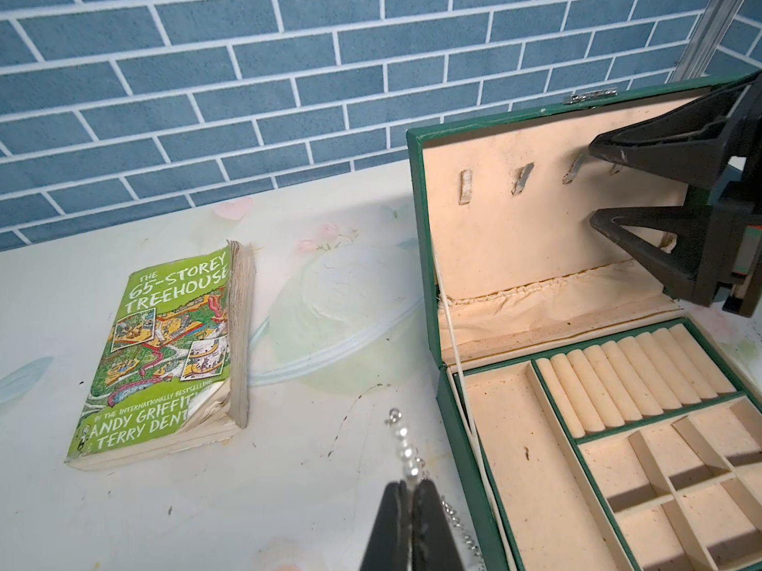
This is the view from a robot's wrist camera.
| width (the book at 168,399) | 134 mm |
| length estimate for the book at 168,399 | 195 mm |
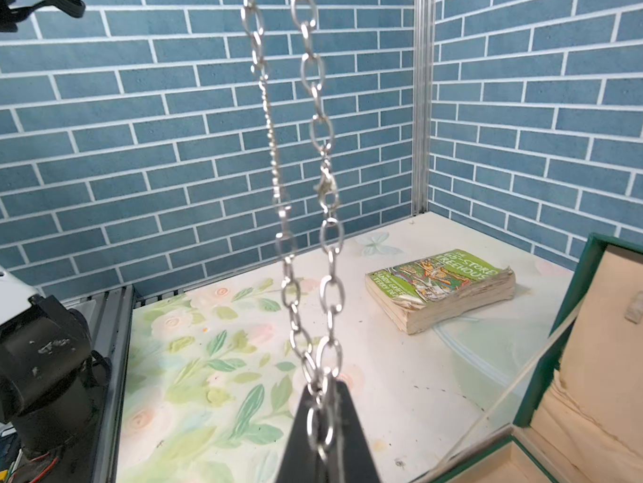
| length estimate for the green paperback book at 427,290 | 215 mm |
